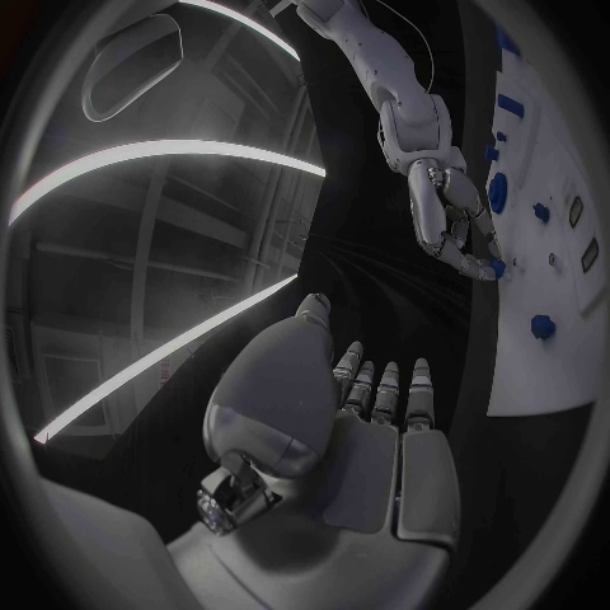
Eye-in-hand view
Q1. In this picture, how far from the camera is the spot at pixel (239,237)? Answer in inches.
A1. about 93.1 in

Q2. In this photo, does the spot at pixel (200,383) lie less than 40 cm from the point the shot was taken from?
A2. no

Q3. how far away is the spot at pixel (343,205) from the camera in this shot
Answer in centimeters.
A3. about 132.7 cm

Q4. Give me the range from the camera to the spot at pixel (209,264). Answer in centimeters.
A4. about 244.4 cm

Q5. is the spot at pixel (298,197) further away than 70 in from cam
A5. yes

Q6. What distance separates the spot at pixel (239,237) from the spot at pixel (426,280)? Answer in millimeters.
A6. about 2360 mm

